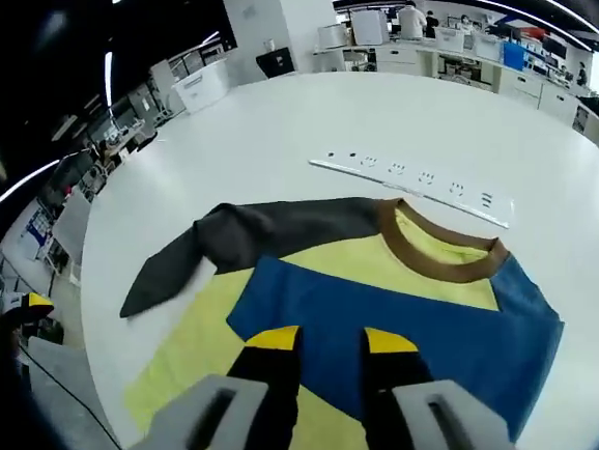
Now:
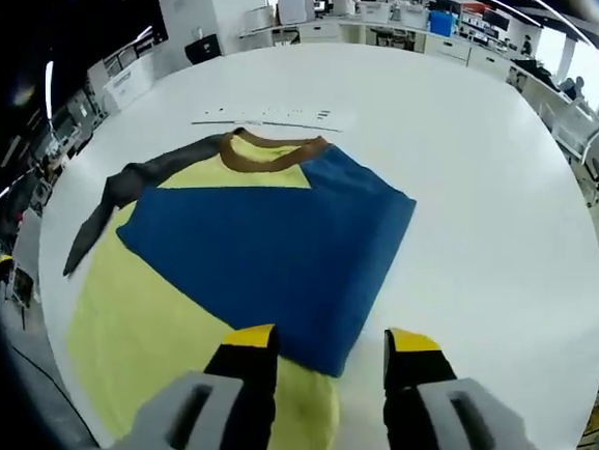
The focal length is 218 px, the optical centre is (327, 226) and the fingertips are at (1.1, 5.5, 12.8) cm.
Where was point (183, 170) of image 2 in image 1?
[329, 245]
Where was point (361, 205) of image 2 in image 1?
[536, 335]
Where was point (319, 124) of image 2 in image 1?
[485, 214]
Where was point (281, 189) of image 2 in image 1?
[475, 310]
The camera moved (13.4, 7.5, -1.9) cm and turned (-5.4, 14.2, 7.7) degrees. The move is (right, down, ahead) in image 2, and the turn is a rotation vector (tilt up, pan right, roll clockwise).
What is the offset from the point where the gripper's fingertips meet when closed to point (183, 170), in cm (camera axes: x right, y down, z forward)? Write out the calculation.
In image 1: (329, 245)
Lens distortion: too large to triangulate
Depth by eye ≈ 23.2 cm
Right of the camera ≈ -18.7 cm
Down from the camera ≈ -7.3 cm
From the fingertips = (right, down, depth) - fingertips = (-18.7, -7.3, 23.2) - (1.1, 5.5, 12.8) = (-19.8, -12.8, 10.4) cm
Between the fingers? no
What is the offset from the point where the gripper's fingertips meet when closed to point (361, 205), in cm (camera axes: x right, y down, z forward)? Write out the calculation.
In image 1: (536, 335)
Lens distortion: too large to triangulate
Depth by eye ≈ 17.8 cm
Right of the camera = (x - centre x) · depth / focal length = (361 - 327) · 17.8 / 218 = 2.8 cm
Down from the camera = (y - centre y) · depth / focal length = (205 - 226) · 17.8 / 218 = -1.7 cm
From the fingertips = (right, down, depth) - fingertips = (2.8, -1.7, 17.8) - (1.1, 5.5, 12.8) = (1.7, -7.2, 5.0) cm
Between the fingers? no
